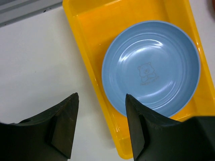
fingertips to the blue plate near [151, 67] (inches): 6.7
